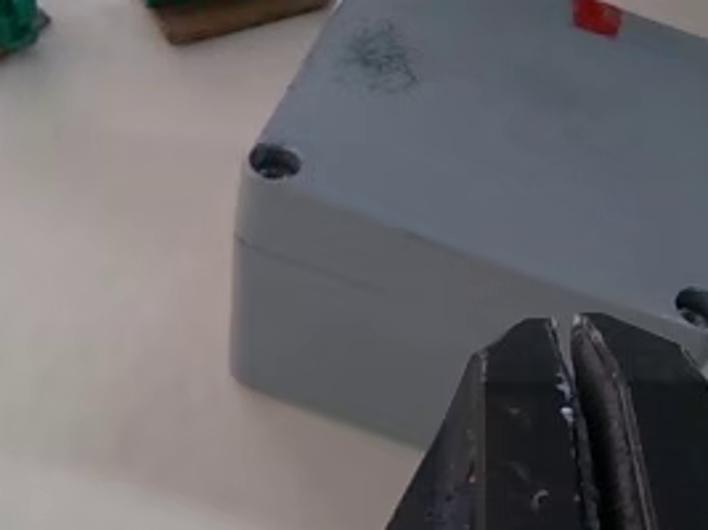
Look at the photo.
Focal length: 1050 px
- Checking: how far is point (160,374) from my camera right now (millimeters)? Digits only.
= 199
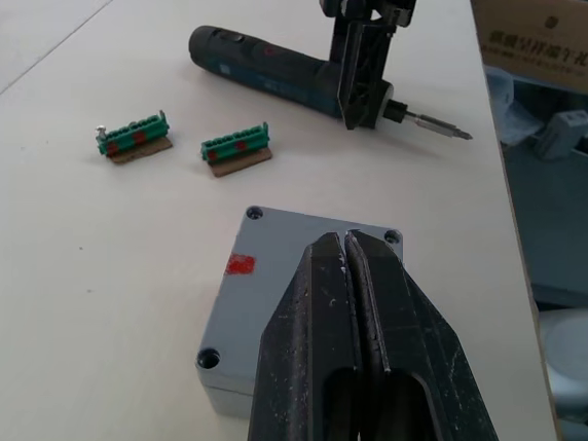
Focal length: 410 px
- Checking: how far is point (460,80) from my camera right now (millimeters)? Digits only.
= 371
